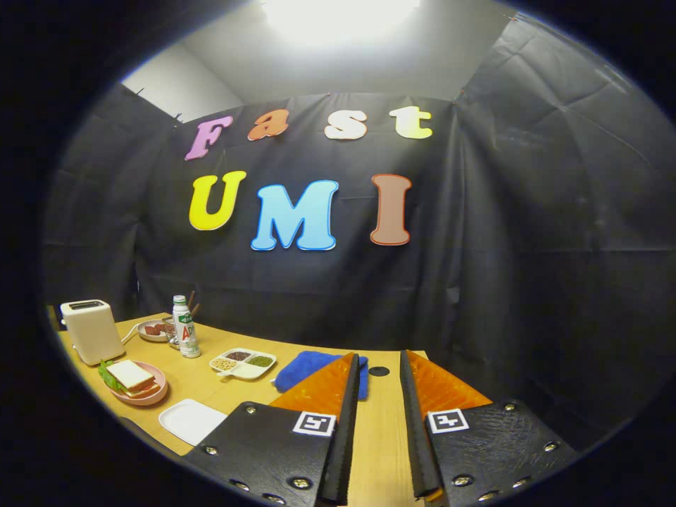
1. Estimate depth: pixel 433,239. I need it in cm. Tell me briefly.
The z-distance from the camera to pixel 433,239 is 82.4 cm.
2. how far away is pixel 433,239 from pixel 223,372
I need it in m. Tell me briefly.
distance from pixel 223,372 to pixel 433,239 is roughly 0.858 m
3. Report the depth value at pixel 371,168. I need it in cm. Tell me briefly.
The distance between the lens and pixel 371,168 is 88.9 cm.
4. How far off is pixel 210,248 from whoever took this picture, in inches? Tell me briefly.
In camera coordinates, pixel 210,248 has a depth of 37.8 in.
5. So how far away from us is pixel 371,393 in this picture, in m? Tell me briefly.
Pixel 371,393 appears at a camera distance of 0.403 m.
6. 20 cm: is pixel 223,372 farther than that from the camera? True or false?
True.
